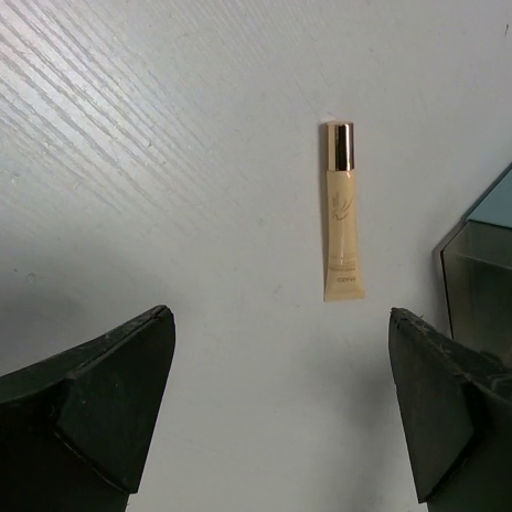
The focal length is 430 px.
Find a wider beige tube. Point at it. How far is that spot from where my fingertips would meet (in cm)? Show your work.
Where the fingertips would meet: at (279, 317), depth ≈ 14.9 cm
Wider beige tube: at (343, 275), depth ≈ 30.8 cm
Forward = object depth - fingertip depth = 30.8 - 14.9 = 15.9 cm
Right of the fingertips ≈ 4.0 cm
Down from the fingertips ≈ -1.2 cm
Distance = sqrt(forward^2 + right^2 + down^2) = sqrt(15.9^2 + 4.0^2 + (-1.2)^2) = 16.4 cm
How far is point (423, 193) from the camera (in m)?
0.371
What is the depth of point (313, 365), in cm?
33.3
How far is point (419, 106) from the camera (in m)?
0.334
